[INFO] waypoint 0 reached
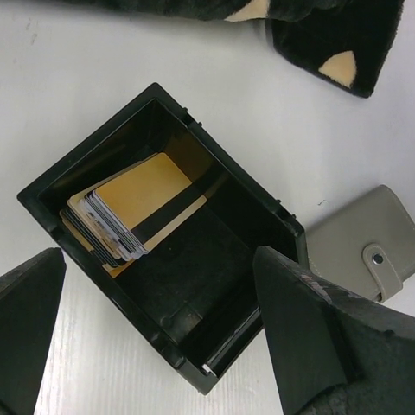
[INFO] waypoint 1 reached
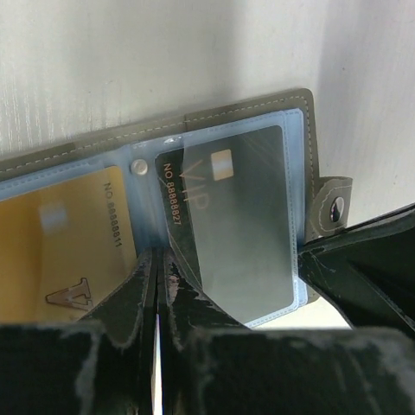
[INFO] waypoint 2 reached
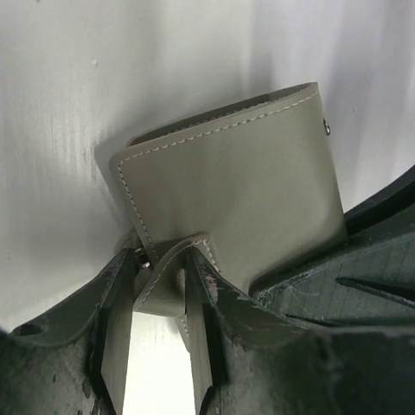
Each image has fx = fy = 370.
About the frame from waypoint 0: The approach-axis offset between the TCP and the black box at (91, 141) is 10.4 centimeters.
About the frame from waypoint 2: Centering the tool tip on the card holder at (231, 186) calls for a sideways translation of 2.7 centimeters right.
